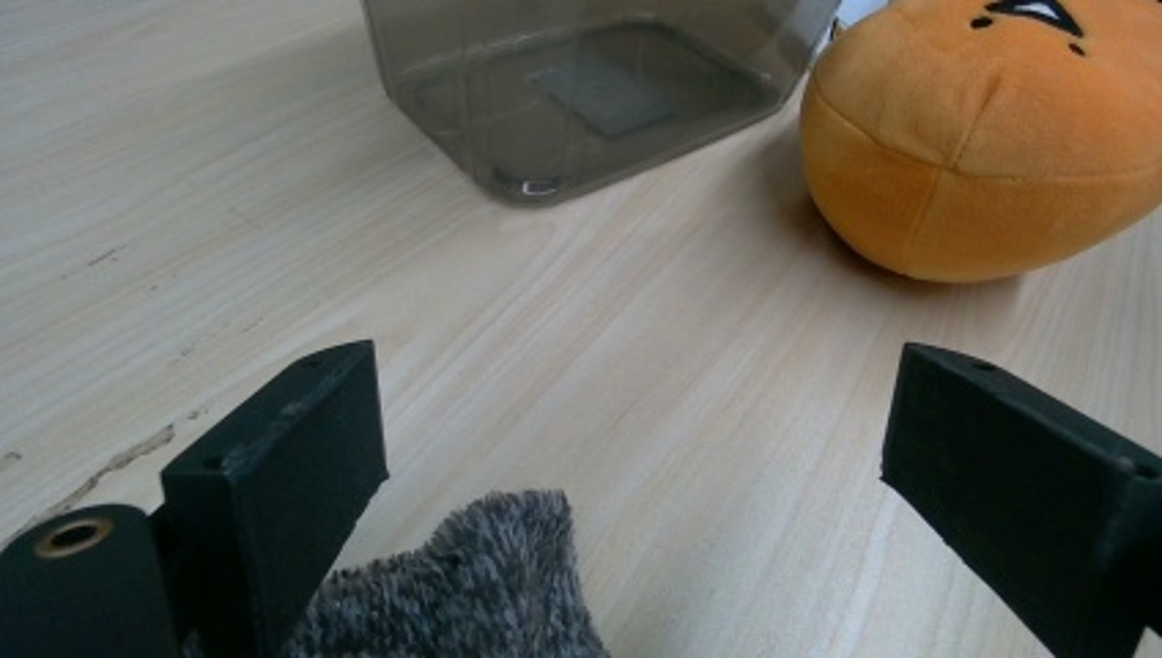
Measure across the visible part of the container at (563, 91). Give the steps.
True span ≈ 19.4 cm
Edge pixels: (396, 102), (782, 102)
Apparent span = 782 − 396 = 386 px
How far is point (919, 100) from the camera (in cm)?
18.4
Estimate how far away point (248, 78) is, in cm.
29.3
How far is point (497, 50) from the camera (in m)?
0.197
